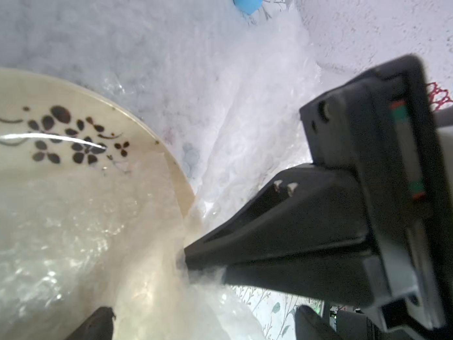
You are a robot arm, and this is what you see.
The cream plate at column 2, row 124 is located 4.3 in from the end effector's fingertips.
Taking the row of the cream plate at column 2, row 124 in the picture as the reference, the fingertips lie below it.
